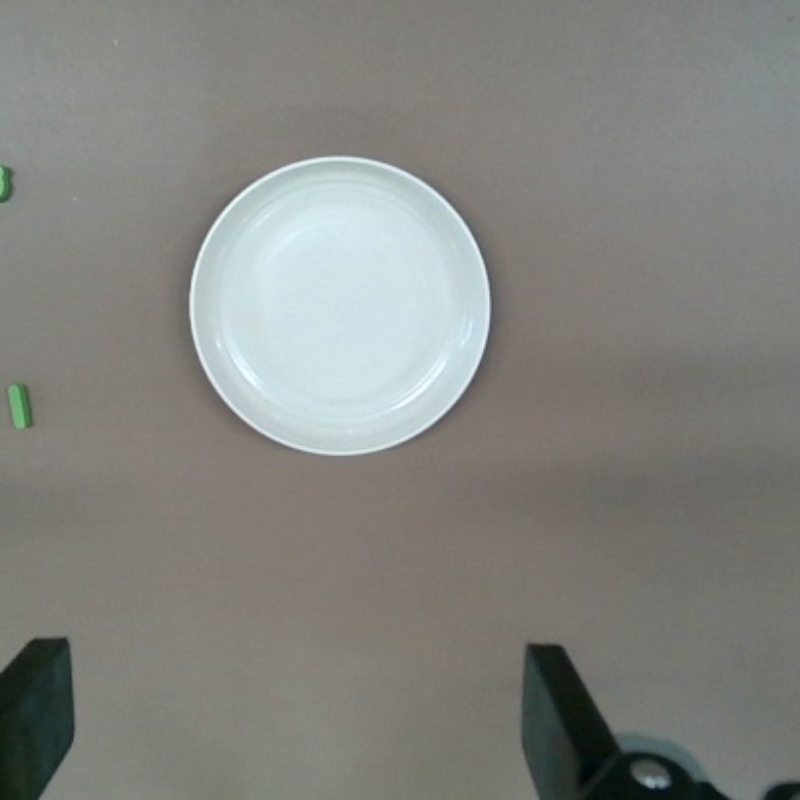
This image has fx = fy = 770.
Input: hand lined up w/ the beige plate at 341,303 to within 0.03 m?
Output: nope
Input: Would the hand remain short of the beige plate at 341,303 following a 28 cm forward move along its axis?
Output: yep
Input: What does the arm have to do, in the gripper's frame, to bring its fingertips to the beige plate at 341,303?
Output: 0.005 m right; 0.070 m up; 0.373 m forward
